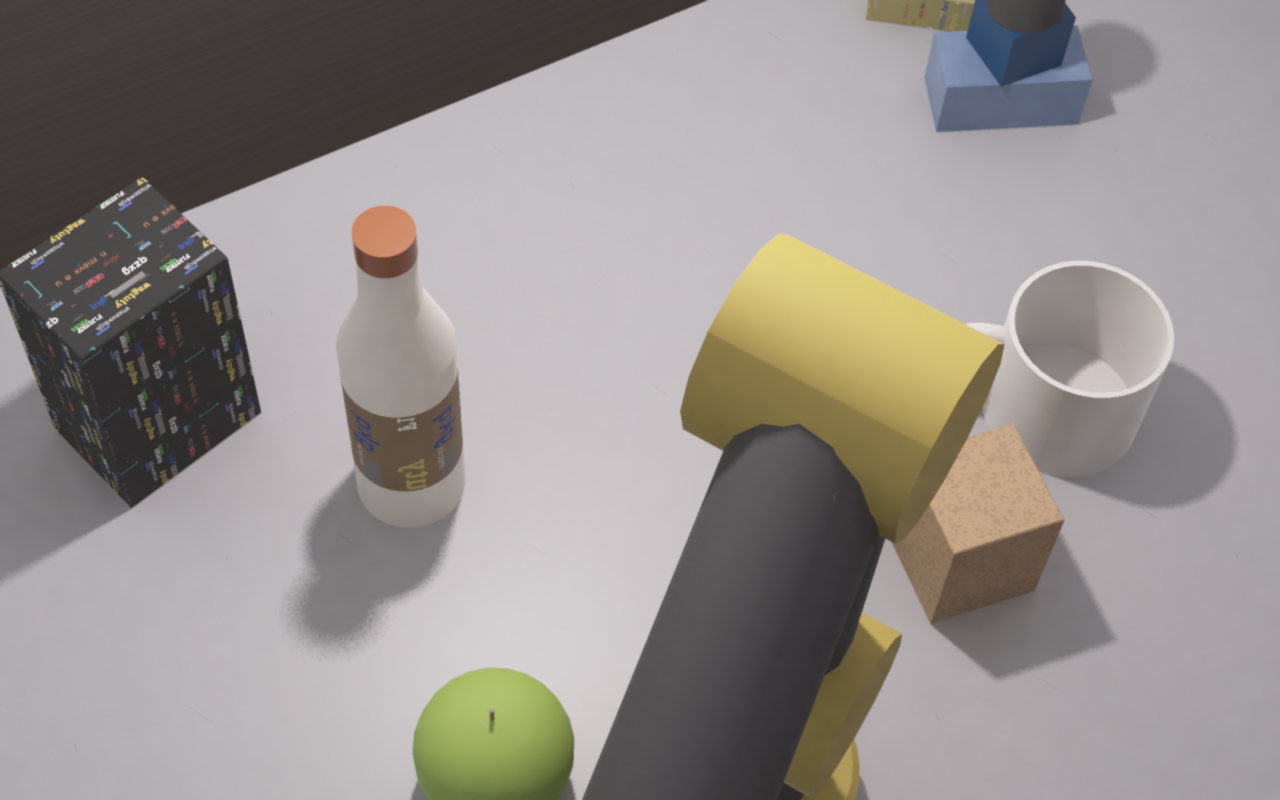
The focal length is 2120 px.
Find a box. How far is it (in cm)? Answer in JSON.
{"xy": [982, 529], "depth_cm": 108.1}
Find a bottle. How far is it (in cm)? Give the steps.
Pixel: (400, 379)
Opposite edges: (340, 375), (456, 357)
Size in the image = √((456 − 340)² + (375 − 357)²) = 117 px
True size ≈ 5.8 cm
Distance = focal length × true size ÷ size in the image = 2120 × 5.8 ÷ 117 = 105.1 cm
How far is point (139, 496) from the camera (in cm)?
115.9
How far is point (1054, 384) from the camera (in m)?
1.127
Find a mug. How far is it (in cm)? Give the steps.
Pixel: (1083, 351)
Opposite edges: (1018, 289), (1132, 441)
Size in the image = √((1132 − 1018)² + (441 − 289)²) = 190 px
True size ≈ 10.7 cm
Distance = focal length × true size ÷ size in the image = 2120 × 10.7 ÷ 190 = 119.4 cm
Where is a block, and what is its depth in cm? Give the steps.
Pixel: (1008, 105)
Opposite edges: (925, 82), (1090, 74)
Size in the image = √((1090 − 925)² + (82 − 74)²) = 165 px
True size ≈ 10.1 cm
Distance = focal length × true size ÷ size in the image = 2120 × 10.1 ÷ 165 = 129.8 cm
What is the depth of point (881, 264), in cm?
126.9
